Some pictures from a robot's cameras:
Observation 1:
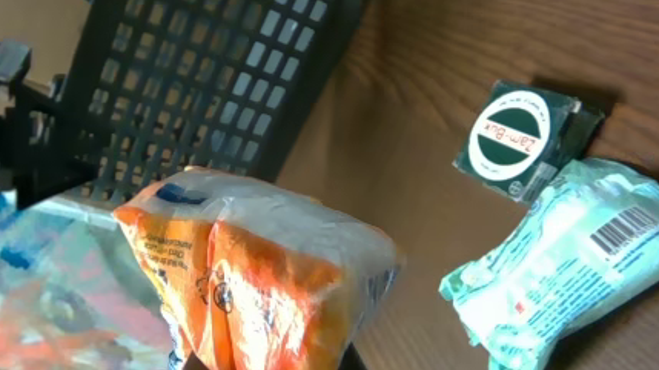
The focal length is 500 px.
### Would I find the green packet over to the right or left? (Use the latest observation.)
Right.

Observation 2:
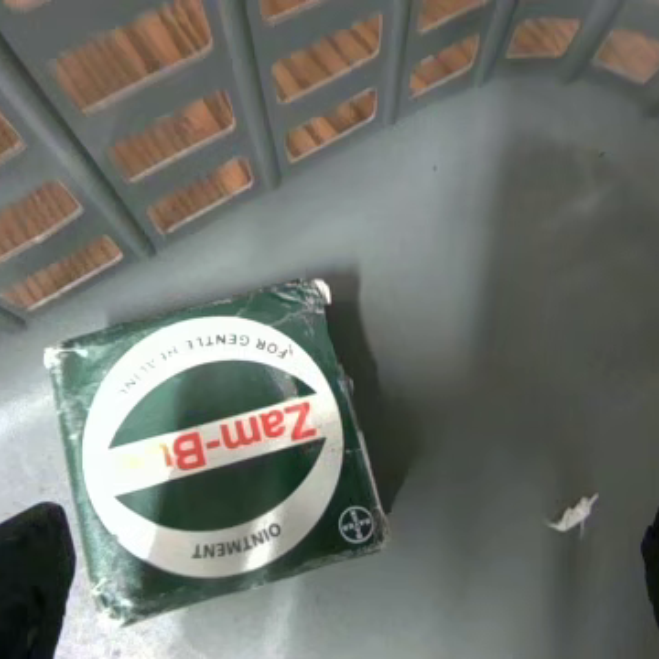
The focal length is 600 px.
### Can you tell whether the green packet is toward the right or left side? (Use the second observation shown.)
Left.

